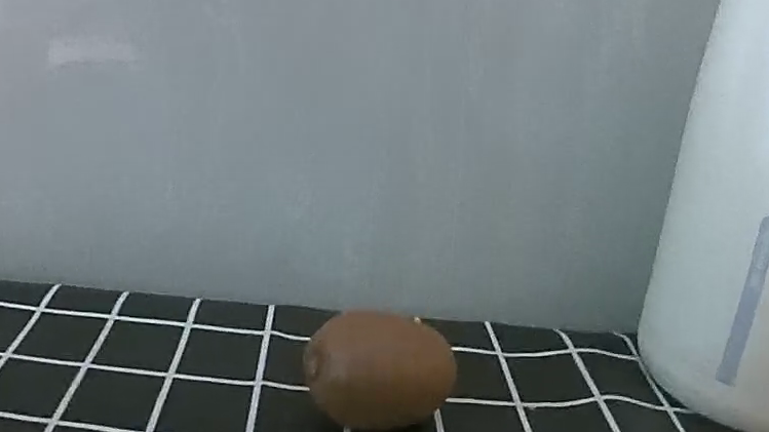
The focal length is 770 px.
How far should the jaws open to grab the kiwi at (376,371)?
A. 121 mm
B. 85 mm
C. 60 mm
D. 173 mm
C. 60 mm
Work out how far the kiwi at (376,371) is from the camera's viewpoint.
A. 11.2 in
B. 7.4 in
A. 11.2 in
